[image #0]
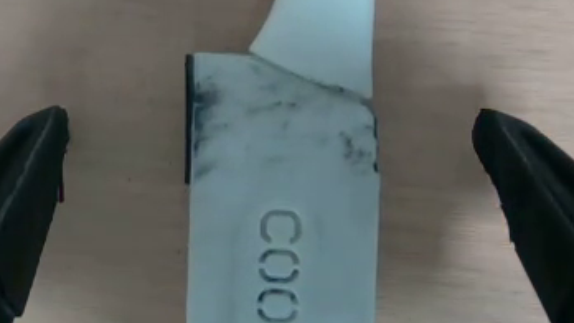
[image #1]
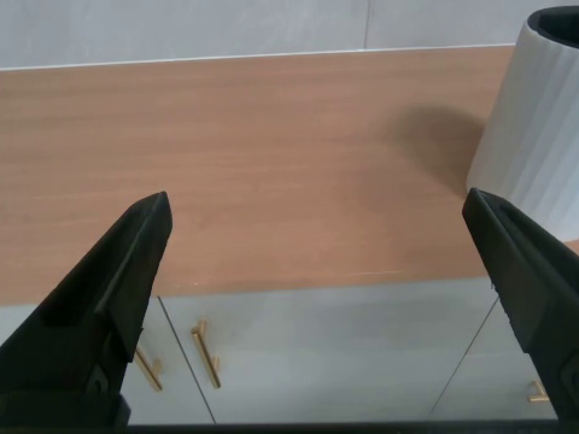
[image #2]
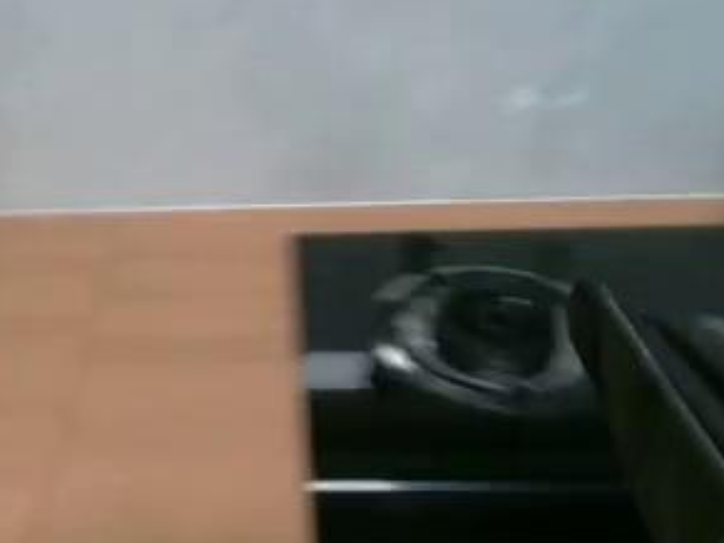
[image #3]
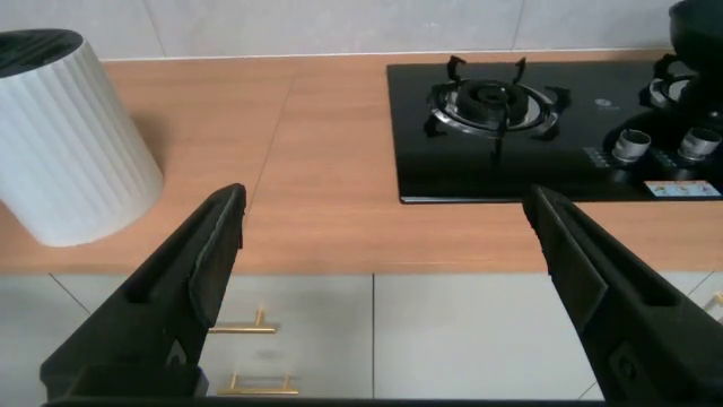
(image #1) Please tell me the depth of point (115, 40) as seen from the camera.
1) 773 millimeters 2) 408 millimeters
1
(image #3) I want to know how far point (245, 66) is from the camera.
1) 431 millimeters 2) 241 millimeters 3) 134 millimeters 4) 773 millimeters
4
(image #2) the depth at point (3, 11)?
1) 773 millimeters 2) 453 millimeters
1
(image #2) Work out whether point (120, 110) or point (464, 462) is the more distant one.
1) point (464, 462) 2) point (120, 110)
2
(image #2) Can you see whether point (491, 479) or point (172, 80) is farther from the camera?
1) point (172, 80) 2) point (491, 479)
1
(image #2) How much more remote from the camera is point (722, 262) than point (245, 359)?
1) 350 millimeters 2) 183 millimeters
2
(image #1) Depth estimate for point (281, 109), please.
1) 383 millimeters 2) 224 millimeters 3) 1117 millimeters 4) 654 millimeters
4
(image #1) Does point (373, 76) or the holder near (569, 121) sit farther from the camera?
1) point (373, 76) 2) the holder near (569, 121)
1
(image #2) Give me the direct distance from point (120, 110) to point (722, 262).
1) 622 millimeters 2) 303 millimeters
1
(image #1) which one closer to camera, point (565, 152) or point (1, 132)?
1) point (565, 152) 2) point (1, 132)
1
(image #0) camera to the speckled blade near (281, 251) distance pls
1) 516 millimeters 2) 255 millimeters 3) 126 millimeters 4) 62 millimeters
3
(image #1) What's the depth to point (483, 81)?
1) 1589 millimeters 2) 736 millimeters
2
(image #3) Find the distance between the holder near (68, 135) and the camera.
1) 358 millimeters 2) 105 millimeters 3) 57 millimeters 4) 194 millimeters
1
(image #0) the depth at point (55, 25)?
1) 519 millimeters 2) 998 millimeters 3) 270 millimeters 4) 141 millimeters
4
